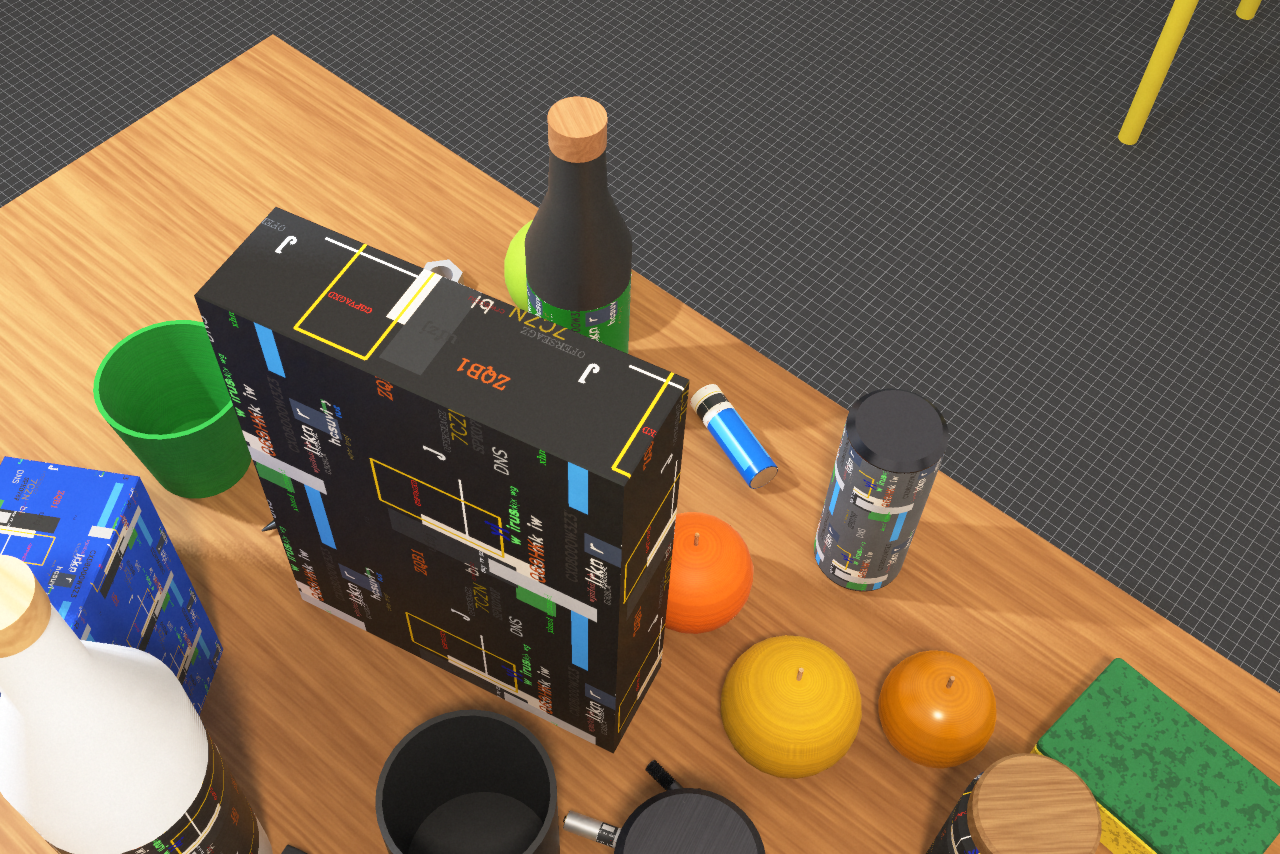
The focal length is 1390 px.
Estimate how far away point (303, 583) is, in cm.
77.2
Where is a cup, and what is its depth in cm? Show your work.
Location: (172, 399)
Edge pixels: (138, 331), (197, 498)
Span in the image = √((197 − 138)² + (498 − 331)²) = 177 px
True span ≈ 10.3 cm
Depth = focal length × true span ÷ span in the image = 1390 × 10.3 ÷ 177 = 80.9 cm
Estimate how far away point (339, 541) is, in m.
0.702
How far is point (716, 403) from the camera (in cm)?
85.7
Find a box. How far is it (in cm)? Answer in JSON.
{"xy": [456, 469], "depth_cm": 58.2}
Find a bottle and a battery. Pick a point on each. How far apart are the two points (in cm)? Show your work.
Bottle: pixel (580, 232), depth ≈ 73.7 cm
Battery: pixel (733, 436), depth ≈ 84.4 cm
Difference across the image ≈ 14.1 cm
Depth difference = 84.4 − 73.7 = 10.7 cm
Distance = √(difference across the image² + depth difference²) = √(14.1² + 10.7²) = 17.7 cm
